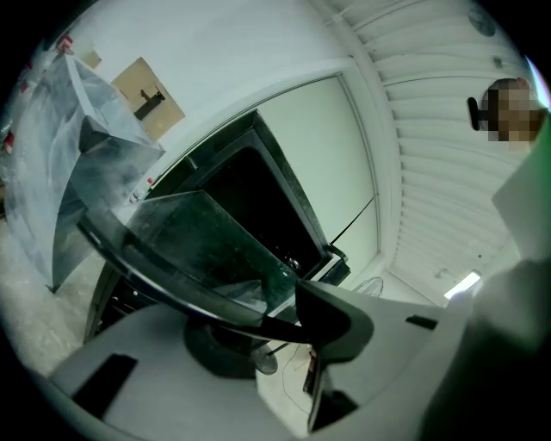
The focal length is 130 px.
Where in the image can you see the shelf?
(198, 237)

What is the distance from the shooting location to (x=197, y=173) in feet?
0.455

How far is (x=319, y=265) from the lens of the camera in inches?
12.60

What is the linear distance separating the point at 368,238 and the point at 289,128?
89.57 inches

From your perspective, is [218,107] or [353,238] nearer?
[218,107]

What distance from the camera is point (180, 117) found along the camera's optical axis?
48.7cm

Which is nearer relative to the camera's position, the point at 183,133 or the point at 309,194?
the point at 183,133

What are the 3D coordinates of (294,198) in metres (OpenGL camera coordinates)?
(0.031, 0.033, -0.217)

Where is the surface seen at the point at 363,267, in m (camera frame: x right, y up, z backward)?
(1.961, -1.111, -2.496)

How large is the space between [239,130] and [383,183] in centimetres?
215.8

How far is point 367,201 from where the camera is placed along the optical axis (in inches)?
66.95

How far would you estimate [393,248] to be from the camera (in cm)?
236.5

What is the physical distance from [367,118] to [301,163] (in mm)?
1064

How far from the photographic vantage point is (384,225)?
2018 mm

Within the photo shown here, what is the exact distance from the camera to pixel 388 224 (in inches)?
75.97

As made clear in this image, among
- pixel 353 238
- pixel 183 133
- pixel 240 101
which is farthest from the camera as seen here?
pixel 353 238

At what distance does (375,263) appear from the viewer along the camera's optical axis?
248.3 cm

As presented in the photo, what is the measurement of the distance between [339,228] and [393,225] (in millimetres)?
1409
